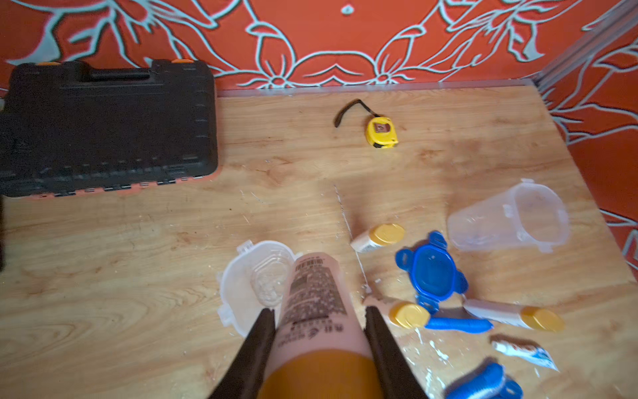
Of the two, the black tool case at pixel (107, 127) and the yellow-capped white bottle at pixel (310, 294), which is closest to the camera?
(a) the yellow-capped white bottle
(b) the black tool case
(a) the yellow-capped white bottle
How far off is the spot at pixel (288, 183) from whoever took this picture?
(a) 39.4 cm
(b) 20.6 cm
(a) 39.4 cm
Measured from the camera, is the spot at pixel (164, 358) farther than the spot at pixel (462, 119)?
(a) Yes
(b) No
(b) No
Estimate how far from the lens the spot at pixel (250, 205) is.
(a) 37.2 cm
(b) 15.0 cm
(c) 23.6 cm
(a) 37.2 cm
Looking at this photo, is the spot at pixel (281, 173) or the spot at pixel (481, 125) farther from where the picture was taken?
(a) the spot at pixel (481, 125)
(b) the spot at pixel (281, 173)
(a) the spot at pixel (481, 125)
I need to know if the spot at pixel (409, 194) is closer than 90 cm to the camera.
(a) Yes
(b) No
(a) Yes
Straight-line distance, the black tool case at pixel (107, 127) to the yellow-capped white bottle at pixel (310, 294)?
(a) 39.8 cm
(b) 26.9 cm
(a) 39.8 cm
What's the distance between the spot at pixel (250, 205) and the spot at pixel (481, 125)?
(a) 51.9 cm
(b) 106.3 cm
(a) 51.9 cm
